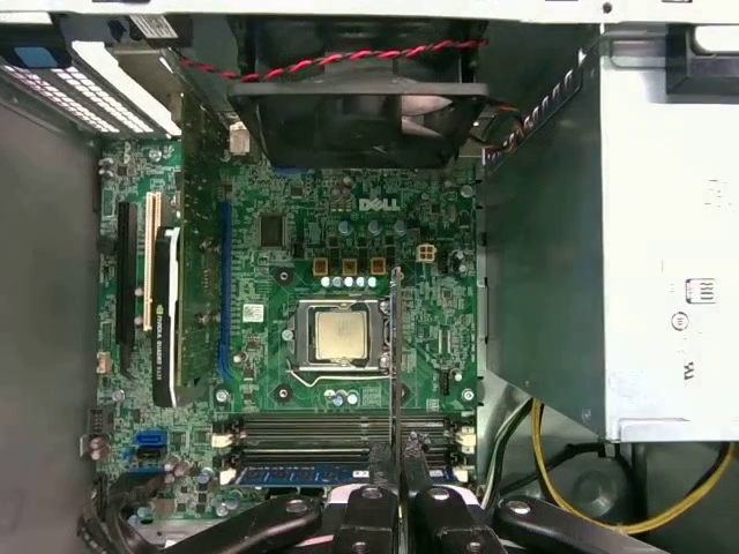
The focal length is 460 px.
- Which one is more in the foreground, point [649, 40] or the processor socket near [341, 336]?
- Point [649, 40] sits closer.
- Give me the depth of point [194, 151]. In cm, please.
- The depth is 23.8 cm.
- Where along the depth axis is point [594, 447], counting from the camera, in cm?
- About 30.6 cm.
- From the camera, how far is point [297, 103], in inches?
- Maybe 7.1 in.
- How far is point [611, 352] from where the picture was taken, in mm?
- Somewhere near 156 mm.
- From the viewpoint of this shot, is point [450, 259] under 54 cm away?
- Yes.
